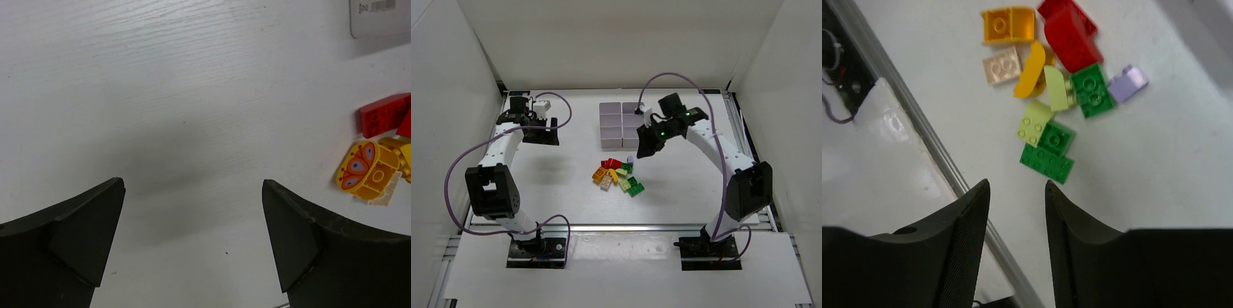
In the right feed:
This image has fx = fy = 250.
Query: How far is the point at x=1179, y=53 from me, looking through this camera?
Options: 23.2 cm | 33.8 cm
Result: 23.2 cm
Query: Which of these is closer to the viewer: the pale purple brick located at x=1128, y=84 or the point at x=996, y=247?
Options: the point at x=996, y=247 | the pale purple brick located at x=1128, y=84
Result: the pale purple brick located at x=1128, y=84
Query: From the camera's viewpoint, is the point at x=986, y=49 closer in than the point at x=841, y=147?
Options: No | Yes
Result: Yes
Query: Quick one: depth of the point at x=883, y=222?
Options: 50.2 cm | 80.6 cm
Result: 50.2 cm
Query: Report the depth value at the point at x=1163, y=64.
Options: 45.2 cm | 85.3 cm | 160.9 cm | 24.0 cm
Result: 24.0 cm
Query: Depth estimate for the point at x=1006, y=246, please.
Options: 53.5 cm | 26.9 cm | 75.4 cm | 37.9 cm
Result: 37.9 cm
